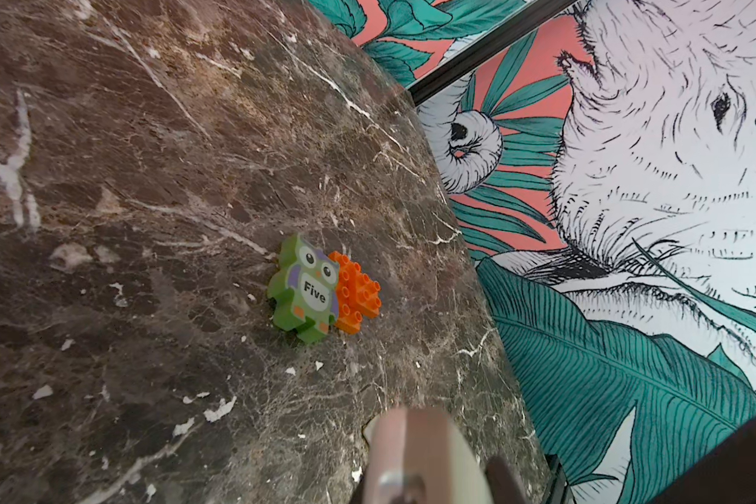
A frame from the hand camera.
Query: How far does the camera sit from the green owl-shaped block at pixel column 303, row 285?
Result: approximately 29.9 centimeters
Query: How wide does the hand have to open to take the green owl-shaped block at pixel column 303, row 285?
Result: approximately 5.2 centimeters
